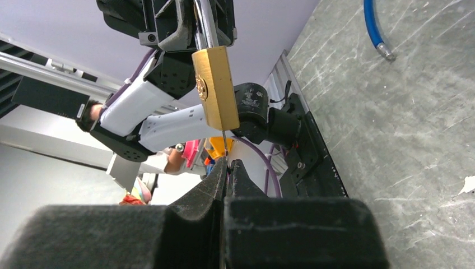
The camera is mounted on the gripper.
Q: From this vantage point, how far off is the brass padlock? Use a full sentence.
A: The depth at the brass padlock is 11.0 cm.
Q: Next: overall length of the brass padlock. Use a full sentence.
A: The maximum extent of the brass padlock is roughly 3.8 cm.
